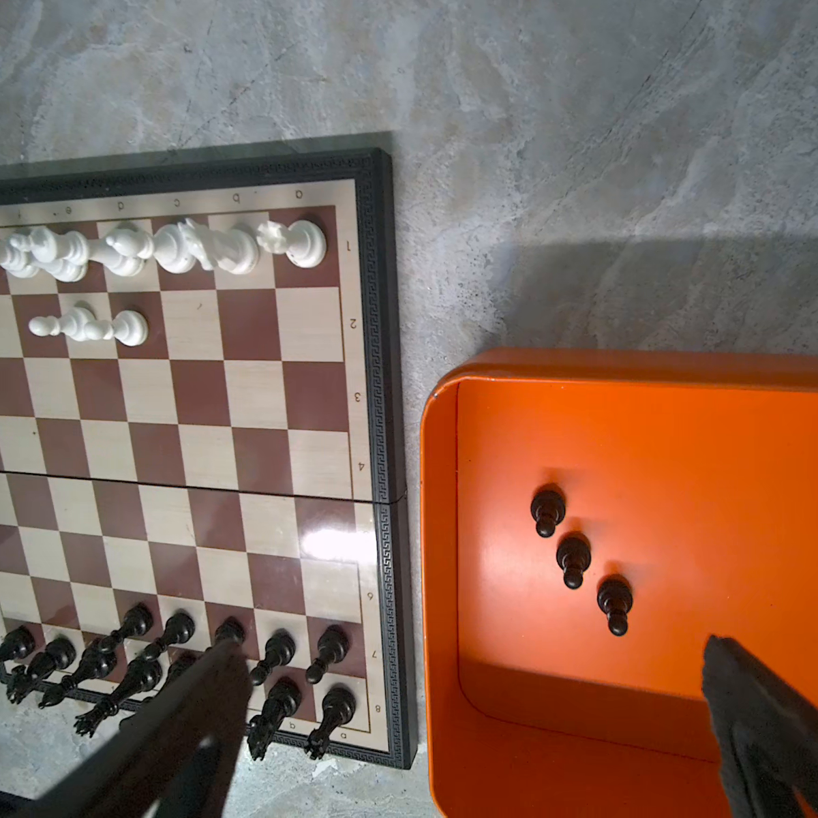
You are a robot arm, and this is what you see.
### Which side edge of the image, left or right, would the black pawn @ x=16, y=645 reach first if pushed sideways along the shortest route out?
Left.

### To group a napkin with the black pawn, which side of the photo, right or left, should it be placed on?
Left.

### If you faced the camera, which of your ears, right or left, would be nearer to the board @ x=184, y=472?
Right.

### Suppose the image were accidentally flipped top-to-bottom. On which side of centre would the board @ x=184, y=472 then be, left or right?
Left.

